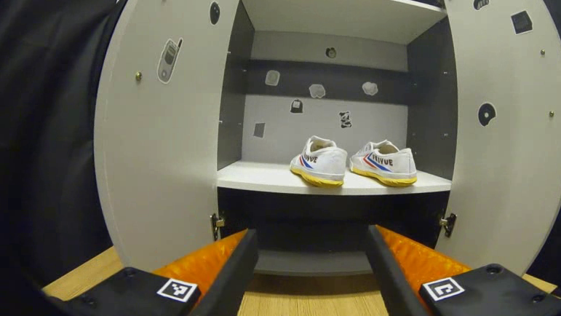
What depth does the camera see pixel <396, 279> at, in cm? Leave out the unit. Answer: 8.4
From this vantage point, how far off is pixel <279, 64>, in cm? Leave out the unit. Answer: 62.1
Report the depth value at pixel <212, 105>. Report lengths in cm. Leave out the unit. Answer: 40.4
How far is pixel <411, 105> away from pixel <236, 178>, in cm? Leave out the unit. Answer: 53.4
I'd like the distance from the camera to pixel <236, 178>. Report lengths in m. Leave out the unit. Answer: 0.475
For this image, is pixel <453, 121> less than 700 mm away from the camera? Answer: Yes.
